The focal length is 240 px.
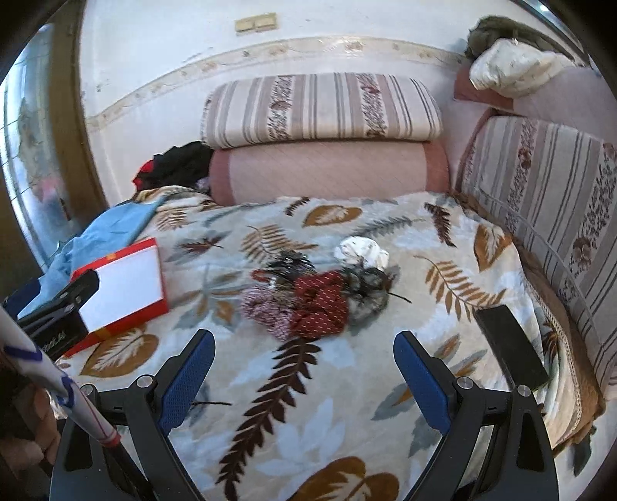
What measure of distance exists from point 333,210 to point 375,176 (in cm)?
19.8

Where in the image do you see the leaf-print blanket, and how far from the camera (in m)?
(347, 405), 0.225 m

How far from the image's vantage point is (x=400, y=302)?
0.341 metres

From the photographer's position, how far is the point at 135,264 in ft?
1.501

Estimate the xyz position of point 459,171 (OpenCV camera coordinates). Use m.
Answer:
(0.510, -0.313, 0.615)

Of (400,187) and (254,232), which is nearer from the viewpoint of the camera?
(254,232)

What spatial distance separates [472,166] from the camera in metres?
0.549

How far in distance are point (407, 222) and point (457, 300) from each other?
253 millimetres

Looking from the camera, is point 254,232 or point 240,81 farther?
point 240,81

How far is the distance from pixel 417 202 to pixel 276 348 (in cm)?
55.7

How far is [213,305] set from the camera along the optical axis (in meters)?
0.367

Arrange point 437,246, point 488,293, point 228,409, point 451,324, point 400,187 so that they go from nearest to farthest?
point 228,409 → point 451,324 → point 488,293 → point 437,246 → point 400,187

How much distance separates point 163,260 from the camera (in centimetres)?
48.2

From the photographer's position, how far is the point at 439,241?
17.87 inches

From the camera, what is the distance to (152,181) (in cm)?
81.2

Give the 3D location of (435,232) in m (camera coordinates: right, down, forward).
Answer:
(0.300, -0.077, 0.480)

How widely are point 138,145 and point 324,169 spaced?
1.016 metres

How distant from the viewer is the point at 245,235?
532mm
